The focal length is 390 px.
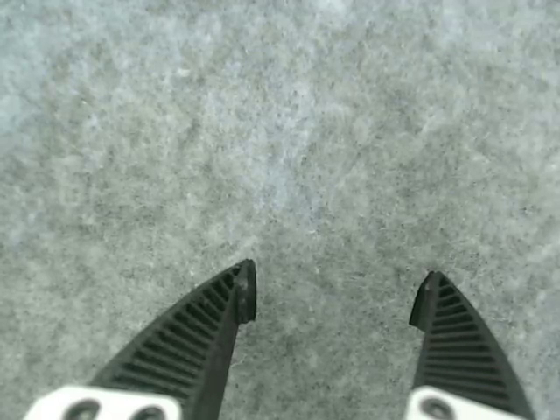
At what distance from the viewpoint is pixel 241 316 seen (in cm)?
11.2

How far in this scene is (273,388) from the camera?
13.0cm

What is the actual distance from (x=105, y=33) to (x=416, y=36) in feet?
0.356

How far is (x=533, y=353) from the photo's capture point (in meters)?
0.154

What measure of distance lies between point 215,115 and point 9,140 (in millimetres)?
61

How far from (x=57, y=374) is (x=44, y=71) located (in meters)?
0.091

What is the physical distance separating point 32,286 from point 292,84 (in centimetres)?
10.3

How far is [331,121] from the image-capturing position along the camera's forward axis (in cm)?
14.0

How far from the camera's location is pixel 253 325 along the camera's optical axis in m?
0.130

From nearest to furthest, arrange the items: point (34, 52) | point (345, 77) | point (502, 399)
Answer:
point (502, 399) < point (34, 52) < point (345, 77)

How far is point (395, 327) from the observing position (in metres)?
0.142

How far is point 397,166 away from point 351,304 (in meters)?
0.053

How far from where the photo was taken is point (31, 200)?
0.117m

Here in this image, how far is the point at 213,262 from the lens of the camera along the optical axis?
128 mm

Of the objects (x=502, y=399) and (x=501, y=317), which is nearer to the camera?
(x=502, y=399)

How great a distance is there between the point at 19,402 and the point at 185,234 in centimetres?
6.8

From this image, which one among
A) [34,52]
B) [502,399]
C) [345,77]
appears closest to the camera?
[502,399]

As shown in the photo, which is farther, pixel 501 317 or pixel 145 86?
pixel 501 317

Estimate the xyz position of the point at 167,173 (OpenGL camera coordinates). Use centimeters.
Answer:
(-3.9, 1.2, -12.6)

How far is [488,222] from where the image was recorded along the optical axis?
153mm

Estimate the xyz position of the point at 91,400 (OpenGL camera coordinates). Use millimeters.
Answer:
(-34, -33, -68)

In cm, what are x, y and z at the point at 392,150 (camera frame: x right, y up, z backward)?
(3.8, 2.2, -14.5)

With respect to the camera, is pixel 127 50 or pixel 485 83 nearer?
pixel 127 50
